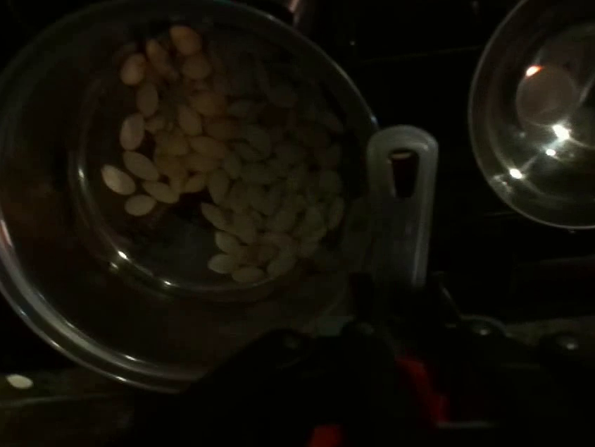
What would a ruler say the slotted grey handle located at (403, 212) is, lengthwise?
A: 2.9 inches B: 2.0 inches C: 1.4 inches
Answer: B
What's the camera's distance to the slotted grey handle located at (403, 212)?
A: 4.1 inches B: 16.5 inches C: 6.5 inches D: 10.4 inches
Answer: C
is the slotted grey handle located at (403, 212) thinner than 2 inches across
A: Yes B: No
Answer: A
